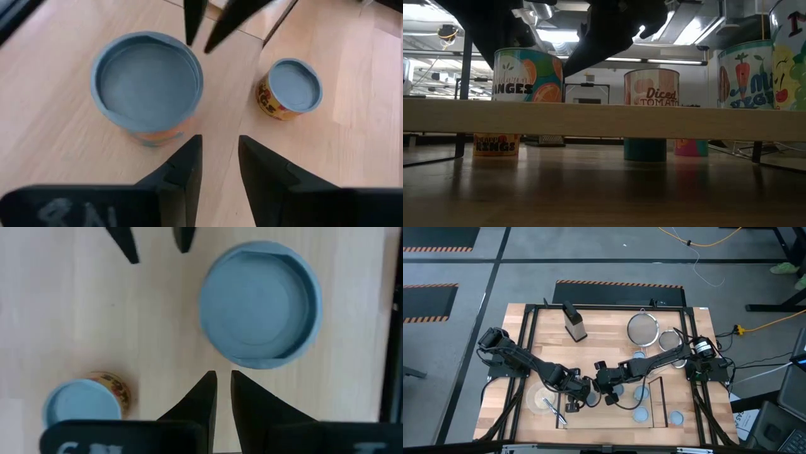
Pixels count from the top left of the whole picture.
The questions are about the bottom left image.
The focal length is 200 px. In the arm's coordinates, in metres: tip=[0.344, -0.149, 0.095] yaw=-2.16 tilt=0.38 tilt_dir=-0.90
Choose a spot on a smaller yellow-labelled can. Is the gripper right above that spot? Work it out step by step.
Smaller yellow-labelled can: pixel (85, 406)
Spot straight below the gripper: (208, 367)
Error right in the image: about -0.105 m
Error up in the image: about -0.036 m
Image right, in the arm's axes = (cos(yaw), sin(yaw)) = (cos(-2.16), sin(-2.16)) = (-0.556, -0.831)
Image up, in the arm's axes = (-sin(yaw), cos(yaw)) = (0.831, -0.556)
Move = error right * image right + error up * image up = -0.105 * (-0.556, -0.831) + (-0.036) * (0.831, -0.556) = (0.028, 0.107) m
New position = tip + move = (0.344, -0.149) + (0.028, 0.107) = (0.372, -0.042) m
Distance to move = sqrt(0.028^2 + 0.107^2) = 0.111 m
Lined up (within 0.02 m)? 0.111 >= 0.02, so no
